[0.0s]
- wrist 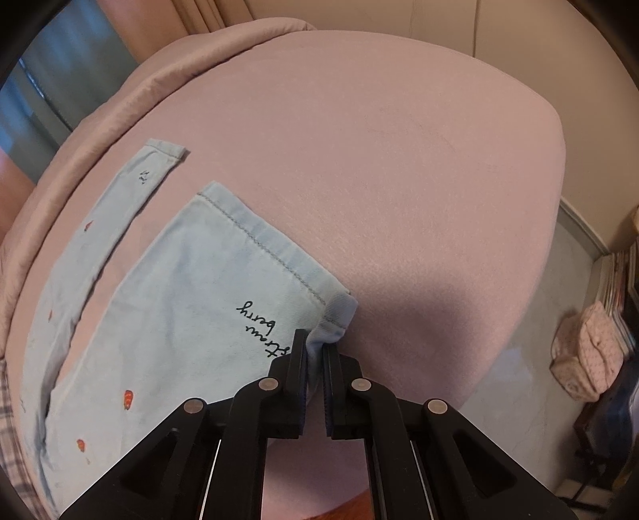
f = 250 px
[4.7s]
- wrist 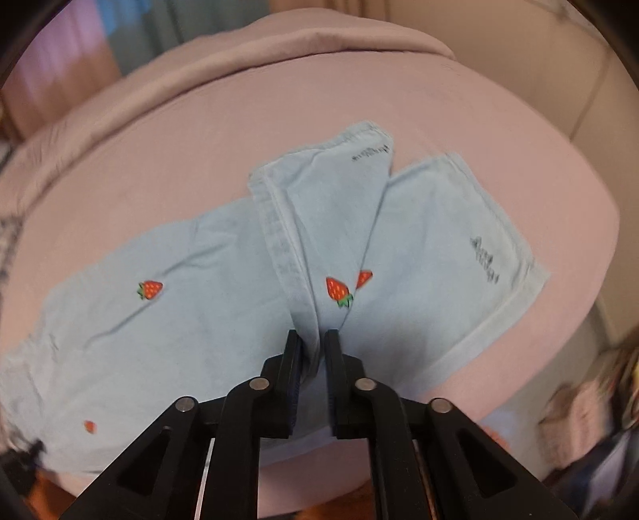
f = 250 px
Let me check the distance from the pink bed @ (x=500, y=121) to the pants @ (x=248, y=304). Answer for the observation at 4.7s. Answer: Somewhere around 426 mm.
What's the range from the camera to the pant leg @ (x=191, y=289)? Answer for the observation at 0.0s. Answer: That's 141 mm.
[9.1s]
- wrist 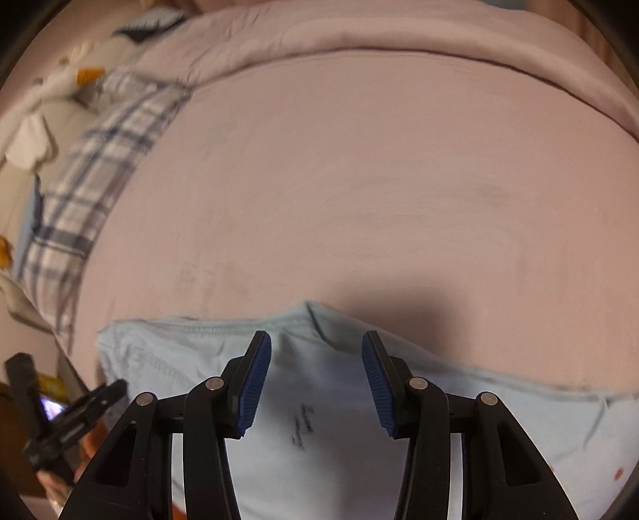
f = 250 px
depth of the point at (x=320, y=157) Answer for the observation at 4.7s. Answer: 191 mm.
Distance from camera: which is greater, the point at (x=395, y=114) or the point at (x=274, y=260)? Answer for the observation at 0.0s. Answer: The point at (x=395, y=114) is the more distant one.
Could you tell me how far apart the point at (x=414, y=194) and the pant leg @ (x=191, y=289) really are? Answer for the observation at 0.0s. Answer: They're about 152 mm apart.
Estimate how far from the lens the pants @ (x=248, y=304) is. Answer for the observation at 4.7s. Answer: 148 mm.
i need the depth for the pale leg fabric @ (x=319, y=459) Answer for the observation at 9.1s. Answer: 124 mm.
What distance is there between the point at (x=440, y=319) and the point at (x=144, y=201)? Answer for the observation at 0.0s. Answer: Straight line: 276 mm.
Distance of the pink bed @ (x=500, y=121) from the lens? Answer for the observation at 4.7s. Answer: Roughly 246 mm.
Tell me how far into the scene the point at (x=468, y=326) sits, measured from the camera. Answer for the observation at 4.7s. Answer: It's about 130 mm away.
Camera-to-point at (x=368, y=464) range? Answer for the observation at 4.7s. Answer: That's 100 mm.
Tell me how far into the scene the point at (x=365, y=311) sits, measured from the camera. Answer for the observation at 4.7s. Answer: 142 mm from the camera.
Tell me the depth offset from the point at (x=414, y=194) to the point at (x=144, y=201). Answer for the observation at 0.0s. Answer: About 62 mm further away.
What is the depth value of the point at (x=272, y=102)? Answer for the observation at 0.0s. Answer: Close to 220 mm.
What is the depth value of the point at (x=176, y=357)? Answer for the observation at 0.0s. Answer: I'd say 126 mm.
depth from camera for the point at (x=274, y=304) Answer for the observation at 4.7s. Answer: The camera is 146 mm from the point at (x=274, y=304).
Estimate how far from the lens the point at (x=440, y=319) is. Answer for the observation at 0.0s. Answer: Roughly 106 mm.
